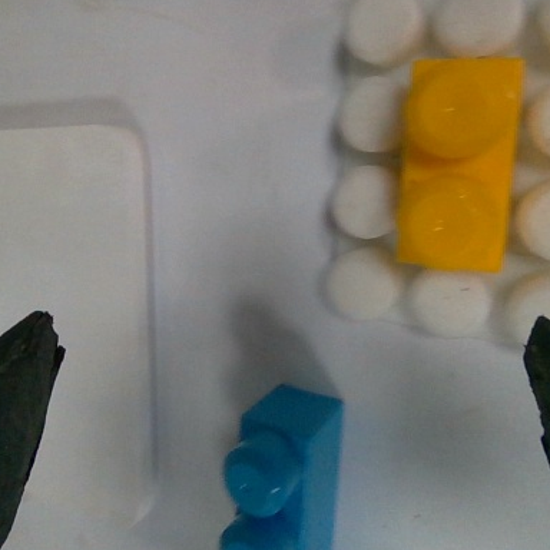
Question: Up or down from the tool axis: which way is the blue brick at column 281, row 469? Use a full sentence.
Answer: In the gripper's own frame, pointing straight at the blue brick at column 281, row 469 requires the gripper to move down.

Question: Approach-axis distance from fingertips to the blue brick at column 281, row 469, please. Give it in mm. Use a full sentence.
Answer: Projected onto the approach axis, the distance from the fingertips to the blue brick at column 281, row 469 comes to 70 mm.

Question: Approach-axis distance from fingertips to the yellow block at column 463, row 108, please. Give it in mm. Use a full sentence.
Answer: Projected onto the approach axis, the distance from the fingertips to the yellow block at column 463, row 108 comes to 109 mm.

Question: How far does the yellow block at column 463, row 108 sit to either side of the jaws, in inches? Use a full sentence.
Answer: For the fingers to line up with the yellow block at column 463, row 108, the hand should shift 2.7 in right.

